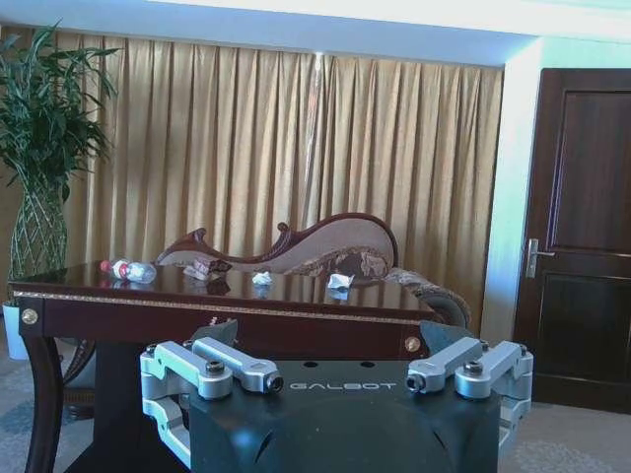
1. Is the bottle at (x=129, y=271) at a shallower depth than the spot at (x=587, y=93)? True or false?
True
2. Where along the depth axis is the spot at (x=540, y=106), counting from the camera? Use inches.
90.2in, roughly.
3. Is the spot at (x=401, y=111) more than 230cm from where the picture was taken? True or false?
True
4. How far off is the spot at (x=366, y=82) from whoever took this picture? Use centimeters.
Approximately 319.6cm.
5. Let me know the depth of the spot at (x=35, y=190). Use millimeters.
2445mm.
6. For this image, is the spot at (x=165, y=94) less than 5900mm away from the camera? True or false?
True
